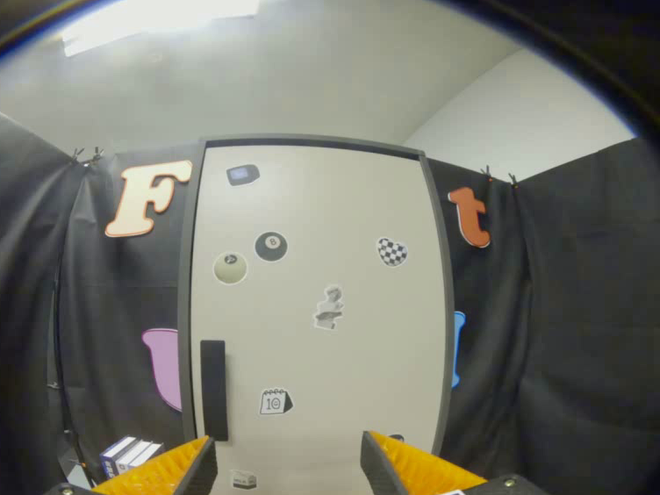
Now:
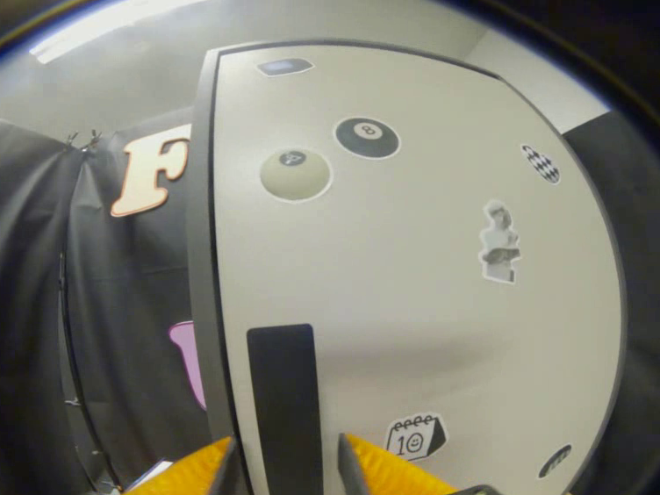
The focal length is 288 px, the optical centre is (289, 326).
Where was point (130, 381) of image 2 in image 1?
[105, 372]
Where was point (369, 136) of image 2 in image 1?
[272, 246]
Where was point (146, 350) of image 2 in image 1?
[121, 348]
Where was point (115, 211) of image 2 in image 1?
[108, 232]
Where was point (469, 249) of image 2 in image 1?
[308, 312]
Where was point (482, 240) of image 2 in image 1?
[317, 307]
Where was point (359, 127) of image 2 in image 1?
[268, 239]
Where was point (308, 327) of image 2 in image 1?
[223, 342]
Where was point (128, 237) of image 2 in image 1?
[116, 254]
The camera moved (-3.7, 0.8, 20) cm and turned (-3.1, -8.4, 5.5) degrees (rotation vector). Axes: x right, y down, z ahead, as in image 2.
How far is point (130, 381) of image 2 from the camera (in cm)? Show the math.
In image 1: (105, 372)
Lens distortion: too large to triangulate
Depth ≈ 63.8 cm
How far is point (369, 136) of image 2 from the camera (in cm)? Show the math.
In image 1: (272, 246)
Lens distortion: too large to triangulate
Depth ≈ 13.9 cm
